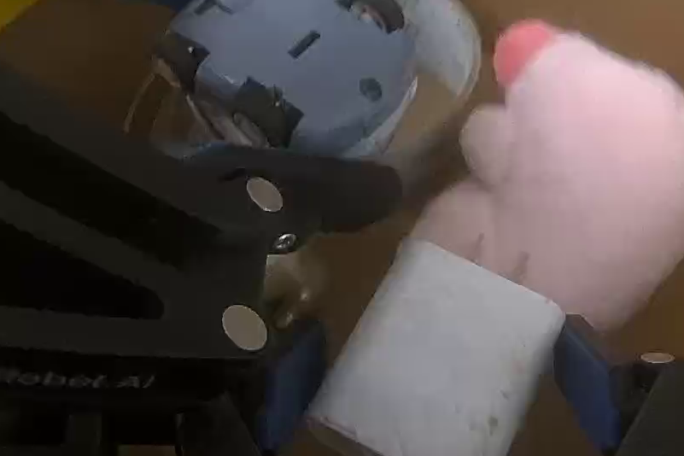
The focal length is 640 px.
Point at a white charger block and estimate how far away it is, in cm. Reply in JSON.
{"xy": [441, 368], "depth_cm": 12.3}
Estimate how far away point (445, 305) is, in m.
0.133
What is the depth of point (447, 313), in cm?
13.1
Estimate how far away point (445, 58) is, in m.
0.227
